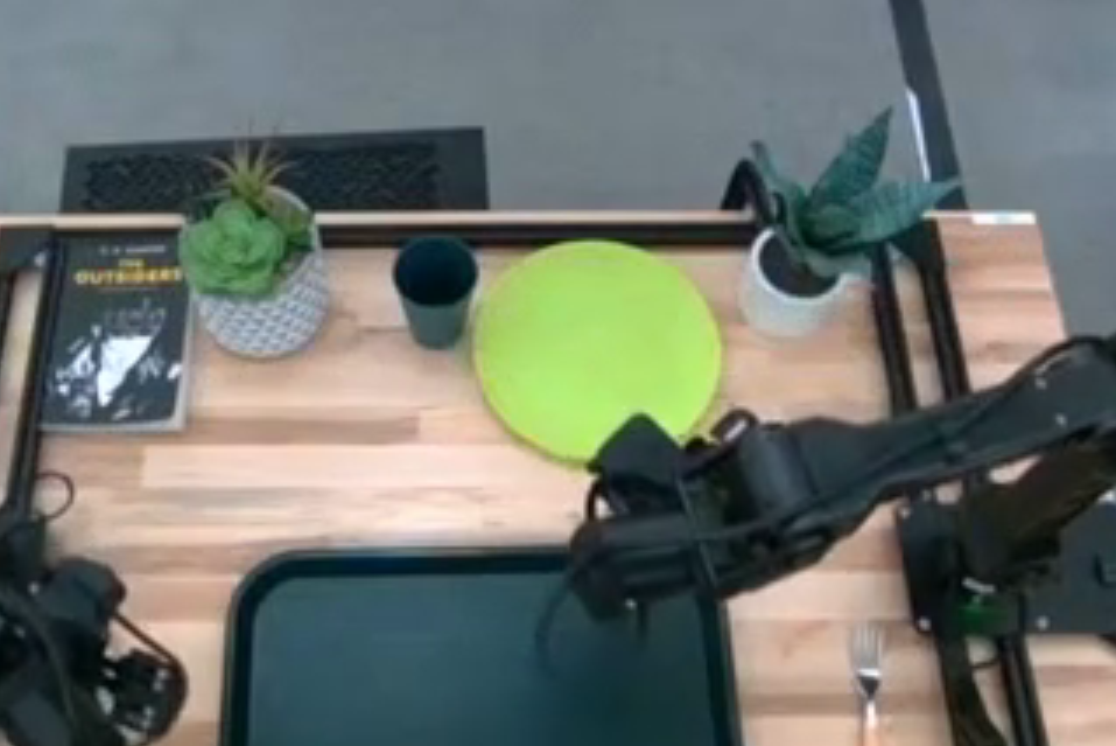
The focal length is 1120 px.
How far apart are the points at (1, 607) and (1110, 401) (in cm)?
68.0
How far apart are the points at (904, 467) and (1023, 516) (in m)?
0.291
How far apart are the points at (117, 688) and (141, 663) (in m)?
0.029
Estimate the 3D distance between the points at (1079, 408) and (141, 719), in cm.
67.3
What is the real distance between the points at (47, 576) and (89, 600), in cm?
5.4
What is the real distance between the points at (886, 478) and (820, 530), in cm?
4.8
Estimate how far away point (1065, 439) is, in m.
0.626
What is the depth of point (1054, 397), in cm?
62.4
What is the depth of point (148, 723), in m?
0.845
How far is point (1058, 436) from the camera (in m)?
0.617
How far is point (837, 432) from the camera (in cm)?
63.2
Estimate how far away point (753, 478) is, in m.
0.628
